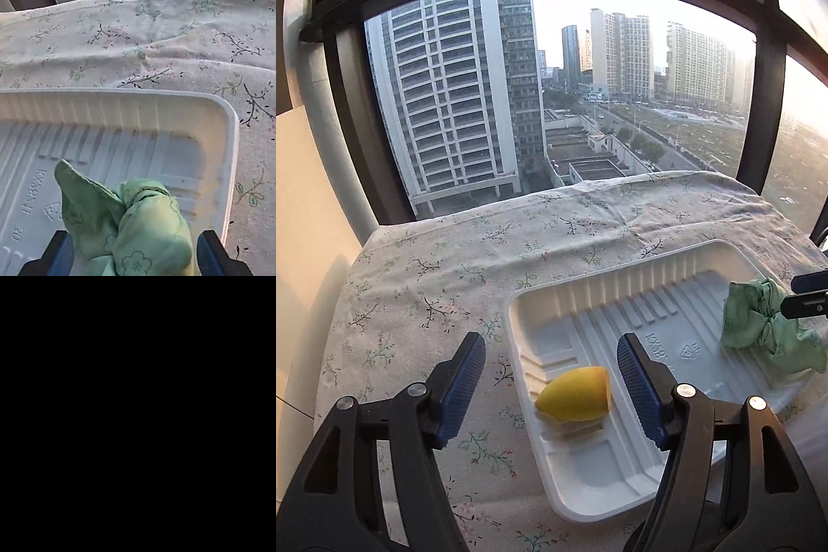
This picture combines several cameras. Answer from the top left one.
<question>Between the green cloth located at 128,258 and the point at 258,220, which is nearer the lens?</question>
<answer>The green cloth located at 128,258.</answer>
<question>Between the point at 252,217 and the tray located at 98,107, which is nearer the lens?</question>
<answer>The point at 252,217.</answer>
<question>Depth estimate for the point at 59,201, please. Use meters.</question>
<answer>0.205 meters.</answer>
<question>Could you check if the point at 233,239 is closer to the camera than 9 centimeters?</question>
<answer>No.</answer>
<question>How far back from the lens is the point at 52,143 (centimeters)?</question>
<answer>23.8 centimeters.</answer>
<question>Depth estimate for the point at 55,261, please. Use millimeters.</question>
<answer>89 millimeters.</answer>
